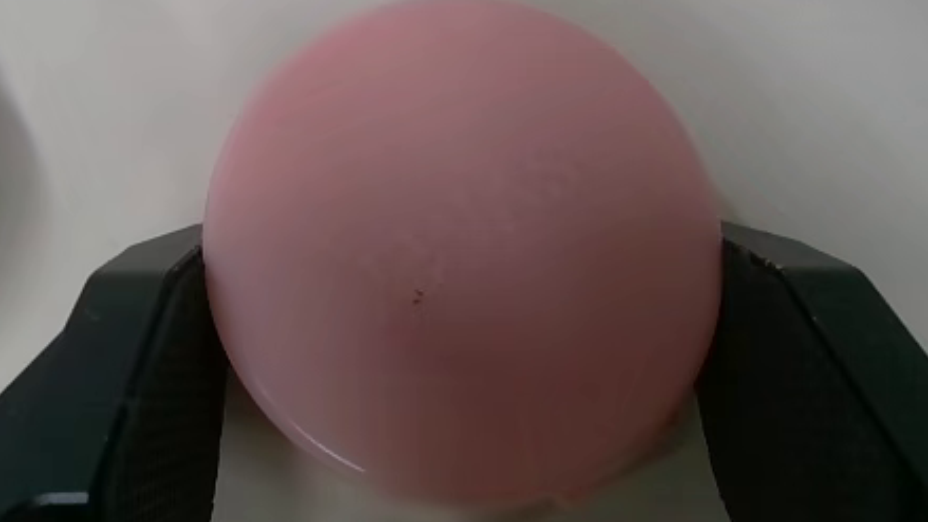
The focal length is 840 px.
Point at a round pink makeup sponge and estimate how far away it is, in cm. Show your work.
Location: (466, 229)
Edge pixels: (206, 252), (719, 252)
Span in the image = 719 − 206 = 513 px
Real span ≈ 5.4 cm
Distance = focal length × real span ÷ span in the image = 840 × 5.4 ÷ 513 = 8.8 cm
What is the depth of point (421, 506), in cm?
8.4
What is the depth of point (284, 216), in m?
0.088
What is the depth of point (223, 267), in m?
0.088
